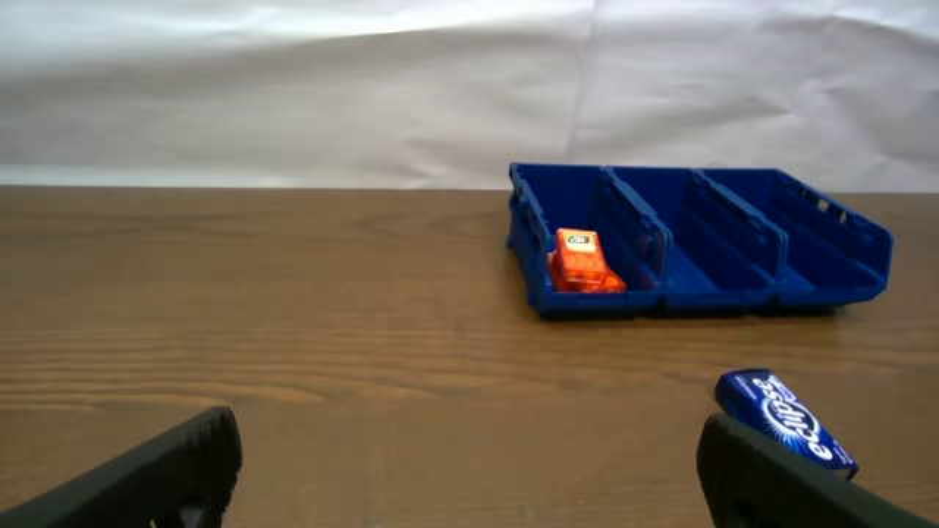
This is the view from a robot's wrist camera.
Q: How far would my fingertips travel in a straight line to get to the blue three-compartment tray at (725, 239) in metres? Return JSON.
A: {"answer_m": 0.427}
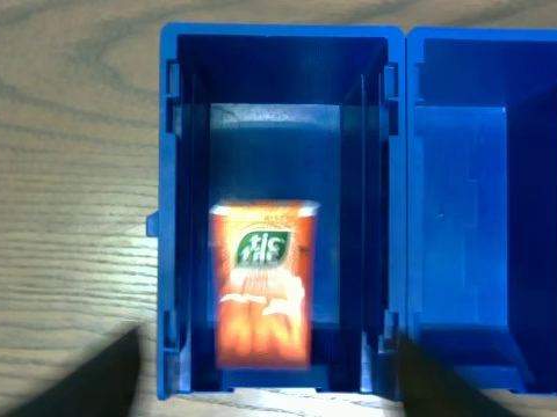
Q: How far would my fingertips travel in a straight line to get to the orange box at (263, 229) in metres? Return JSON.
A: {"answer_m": 0.088}
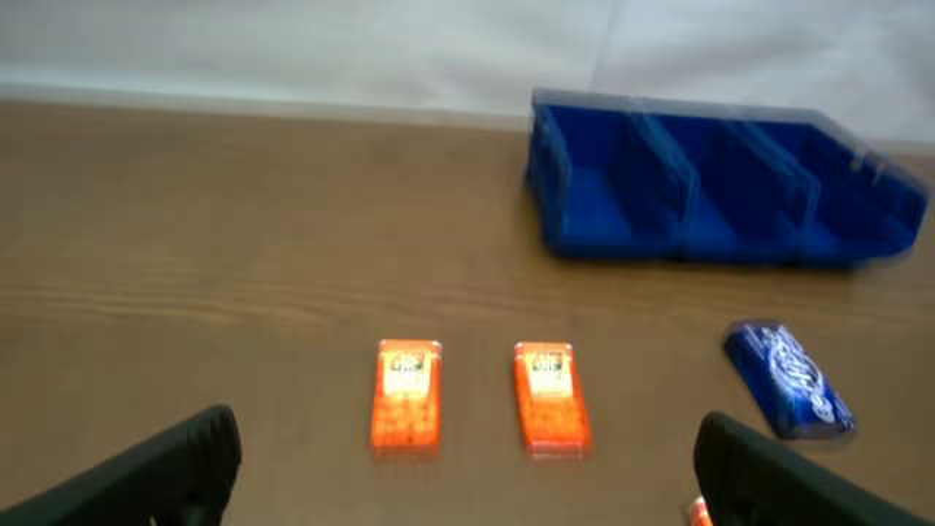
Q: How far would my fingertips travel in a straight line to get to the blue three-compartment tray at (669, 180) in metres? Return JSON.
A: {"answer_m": 0.336}
